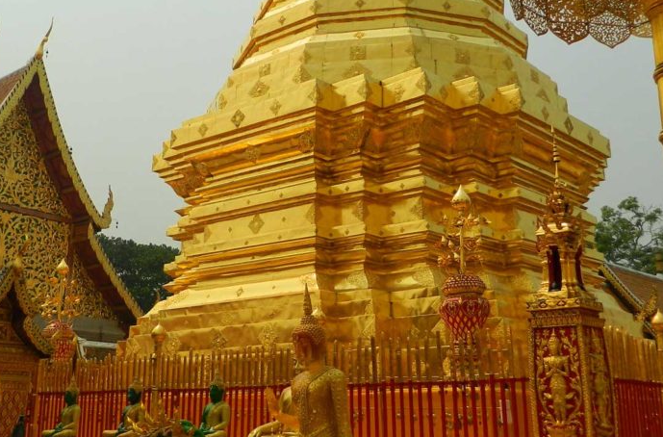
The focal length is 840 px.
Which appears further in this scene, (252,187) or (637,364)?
(252,187)

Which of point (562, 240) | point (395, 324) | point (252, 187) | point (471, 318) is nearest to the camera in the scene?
point (562, 240)

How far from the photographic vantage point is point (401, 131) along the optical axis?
908 centimetres

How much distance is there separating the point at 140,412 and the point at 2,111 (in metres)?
10.9

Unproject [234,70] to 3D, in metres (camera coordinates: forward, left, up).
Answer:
(11.23, 1.31, 1.99)

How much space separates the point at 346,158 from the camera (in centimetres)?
920

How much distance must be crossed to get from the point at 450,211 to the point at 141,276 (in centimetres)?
2522

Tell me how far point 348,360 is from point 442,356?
2.42 feet

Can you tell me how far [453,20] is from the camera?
34.2ft

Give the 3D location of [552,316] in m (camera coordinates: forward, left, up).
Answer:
(4.71, -1.22, -0.54)

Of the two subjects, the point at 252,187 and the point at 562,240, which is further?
the point at 252,187

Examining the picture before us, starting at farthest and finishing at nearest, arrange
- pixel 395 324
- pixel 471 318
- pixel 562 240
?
pixel 395 324, pixel 471 318, pixel 562 240

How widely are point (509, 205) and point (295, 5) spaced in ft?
12.9

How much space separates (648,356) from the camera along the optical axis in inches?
223

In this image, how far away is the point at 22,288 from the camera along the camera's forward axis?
9088 mm

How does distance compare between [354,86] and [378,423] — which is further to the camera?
[354,86]

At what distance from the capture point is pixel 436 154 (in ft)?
30.0

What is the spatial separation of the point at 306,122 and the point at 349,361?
3.73m

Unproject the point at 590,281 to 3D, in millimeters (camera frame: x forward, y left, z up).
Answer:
(10001, -3041, -734)

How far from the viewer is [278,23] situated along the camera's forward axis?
10.9 meters

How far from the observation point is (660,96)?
3.49 meters

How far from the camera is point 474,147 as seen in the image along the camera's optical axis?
30.0ft

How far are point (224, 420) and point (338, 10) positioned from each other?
6567 mm
